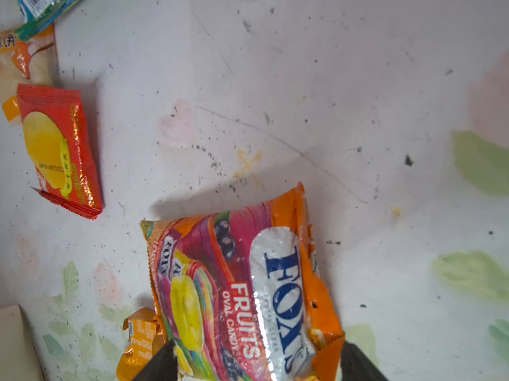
[request] Is the target, the green packet at pixel [41, 7], left or right of where the fingers are?
1: right 2: left
[reply] 2
[request] How far forward is the green packet at pixel [41, 7], measured from the fingertips along where the gripper points?
1: 93mm 2: 167mm
[reply] 2
[request] vertical offset, wrist-cam image, gripper line to the green packet at pixel [41, 7]
1: 140mm down 2: 140mm up
[reply] 2
[request] Going 30mm along the direction the fingers point: short of the big orange-yellow packet at pixel [244, 308] still?
1: Yes 2: No
[reply] 1
[request] Which side of the fingers is the big orange-yellow packet at pixel [244, 308] on, and how far over?
[reply] 6mm to the left
